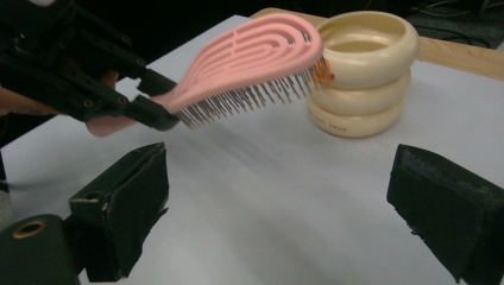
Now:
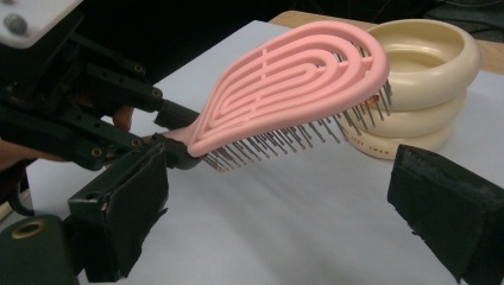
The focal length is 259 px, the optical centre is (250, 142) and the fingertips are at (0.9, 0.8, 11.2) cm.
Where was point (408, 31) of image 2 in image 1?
[362, 22]
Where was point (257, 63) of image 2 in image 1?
[228, 42]
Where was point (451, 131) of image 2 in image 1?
[400, 112]
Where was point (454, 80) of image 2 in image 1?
[395, 61]
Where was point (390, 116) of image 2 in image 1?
[346, 95]
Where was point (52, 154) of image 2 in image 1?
[46, 105]
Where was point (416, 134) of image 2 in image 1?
[369, 112]
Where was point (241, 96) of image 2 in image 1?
[214, 67]
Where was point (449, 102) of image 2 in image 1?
[395, 83]
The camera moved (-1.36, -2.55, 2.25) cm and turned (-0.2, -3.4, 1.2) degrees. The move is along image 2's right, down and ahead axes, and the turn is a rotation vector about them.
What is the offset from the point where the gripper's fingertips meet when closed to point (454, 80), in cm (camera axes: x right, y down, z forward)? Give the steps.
Same point in image 1: (395, 61)
Lens distortion: small
Without the rotation = (395, 61) rotated by (0.2, 3.4, -1.2) degrees = (414, 54)
Shift in x = 414 - 454 = -40 px
Pixels from centre = 414 - 250 = 164 px
Depth = (focal length * move right - pixels from centre * move ahead) / shift = (259 * (-1.36) - 164 * 2.25) / (-40) = (-352.24 - 369) / (-40) = -721.24 / (-40) = 18.0 cm
Right of the camera: about 14.3 cm
Down from the camera: about -4.4 cm
From the fingertips = (right, down, depth) - fingertips = (14.3, -4.4, 18.0) - (0.9, 0.8, 11.2) = (13.4, -5.2, 6.8) cm
If I closed now, would that point be between the fingertips? no
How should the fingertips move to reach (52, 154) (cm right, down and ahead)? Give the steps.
Same point in image 1: (46, 105)
Lens distortion: small
Without the rotation = (46, 105) rotated by (0.2, 3.4, -1.2) degrees = (69, 110)
Shift in y = 110 - 154 = -44 px
Pixels from centre = 110 - 142 = -32 px
Depth = (focal length * move down - pixels from centre * move ahead) / shift = (259 * (-2.55) - (-32) * 2.25) / (-44) = (-660.45 - (-72)) / (-44) = -588.45 / (-44) = 13.4 cm
Right of the camera: about -10.4 cm
Down from the camera: about 0.6 cm
From the fingertips = (right, down, depth) - fingertips = (-10.4, 0.6, 13.4) - (0.9, 0.8, 11.2) = (-11.3, -0.2, 2.2) cm
If I closed now, would that point be between the fingertips? no
